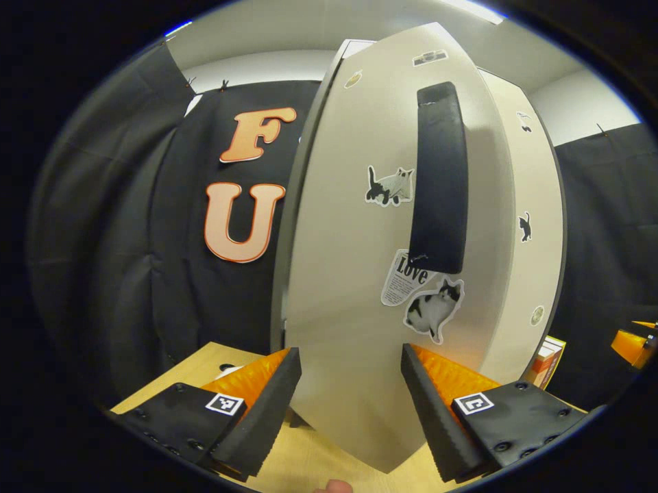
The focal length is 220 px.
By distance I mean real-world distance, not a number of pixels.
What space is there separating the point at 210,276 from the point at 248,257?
210mm

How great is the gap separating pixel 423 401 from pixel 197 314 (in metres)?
1.051

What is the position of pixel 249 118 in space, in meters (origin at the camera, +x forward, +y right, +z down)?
(0.860, -0.413, -0.717)

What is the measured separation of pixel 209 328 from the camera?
0.844 metres

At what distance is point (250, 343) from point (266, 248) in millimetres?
488

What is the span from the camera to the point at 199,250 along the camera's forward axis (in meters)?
0.837

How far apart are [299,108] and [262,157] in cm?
36.2

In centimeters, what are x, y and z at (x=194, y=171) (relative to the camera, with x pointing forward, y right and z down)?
(83.8, -64.4, -39.7)

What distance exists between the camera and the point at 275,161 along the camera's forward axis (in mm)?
846

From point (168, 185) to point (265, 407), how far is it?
3.448 ft

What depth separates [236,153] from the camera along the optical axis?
32.99 inches

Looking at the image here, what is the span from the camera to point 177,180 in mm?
785

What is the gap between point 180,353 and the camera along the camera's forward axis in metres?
0.744

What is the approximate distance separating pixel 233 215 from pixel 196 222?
0.632 ft

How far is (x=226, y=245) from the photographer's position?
83.7cm

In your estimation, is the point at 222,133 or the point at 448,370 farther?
the point at 222,133

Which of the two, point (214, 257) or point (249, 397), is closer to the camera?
point (249, 397)

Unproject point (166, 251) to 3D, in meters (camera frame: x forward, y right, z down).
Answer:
(0.755, -0.705, 0.022)

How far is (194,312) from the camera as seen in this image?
0.836m

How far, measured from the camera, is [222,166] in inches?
32.92
